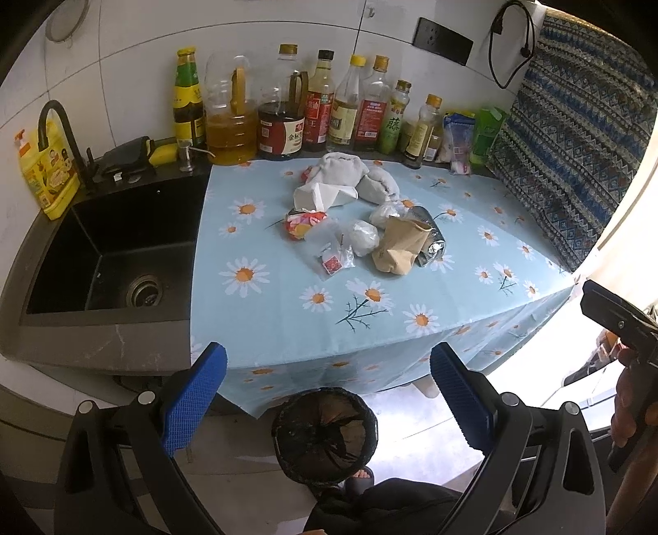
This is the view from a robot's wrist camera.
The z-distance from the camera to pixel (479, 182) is 63 cm.
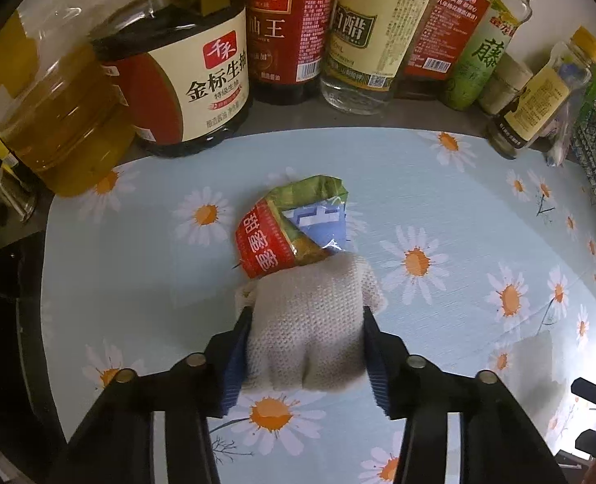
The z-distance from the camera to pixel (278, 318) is 10 cm.
